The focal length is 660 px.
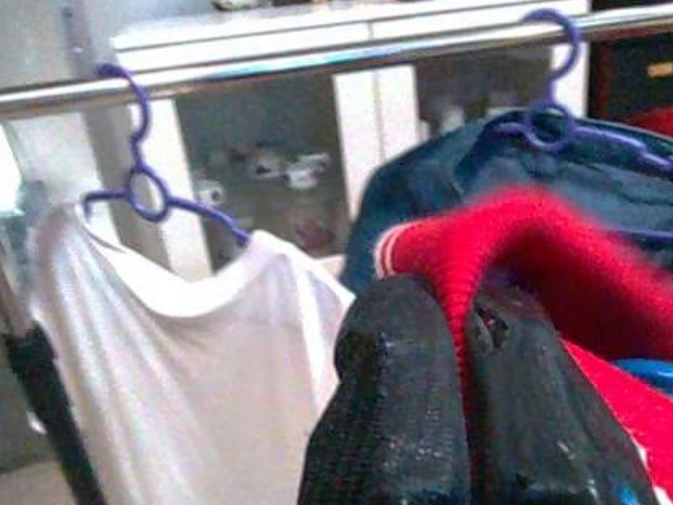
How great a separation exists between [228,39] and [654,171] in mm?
609

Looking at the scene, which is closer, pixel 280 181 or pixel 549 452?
pixel 549 452

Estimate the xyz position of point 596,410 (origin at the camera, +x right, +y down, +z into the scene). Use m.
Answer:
(0.027, 0.016, 0.065)

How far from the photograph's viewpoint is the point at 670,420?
0.091 m

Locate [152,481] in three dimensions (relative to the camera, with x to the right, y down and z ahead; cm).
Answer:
(-16.2, 20.3, 59.3)

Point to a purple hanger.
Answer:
(137, 176)

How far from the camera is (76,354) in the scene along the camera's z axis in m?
0.551

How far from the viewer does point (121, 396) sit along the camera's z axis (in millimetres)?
566

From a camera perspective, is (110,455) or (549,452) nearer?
(549,452)

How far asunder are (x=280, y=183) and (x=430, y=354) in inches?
38.53

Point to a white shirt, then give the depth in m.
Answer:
(179, 402), 0.544 m

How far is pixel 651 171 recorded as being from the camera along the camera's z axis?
0.476m

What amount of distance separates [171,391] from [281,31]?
0.549 meters

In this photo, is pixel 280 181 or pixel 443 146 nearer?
pixel 443 146

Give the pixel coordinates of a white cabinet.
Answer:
(357, 79)

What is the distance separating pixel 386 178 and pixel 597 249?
1.572 feet

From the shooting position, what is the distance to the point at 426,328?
0.073 m

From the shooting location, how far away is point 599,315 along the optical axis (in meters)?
0.103

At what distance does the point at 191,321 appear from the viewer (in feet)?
1.649

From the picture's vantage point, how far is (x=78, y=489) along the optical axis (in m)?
0.590
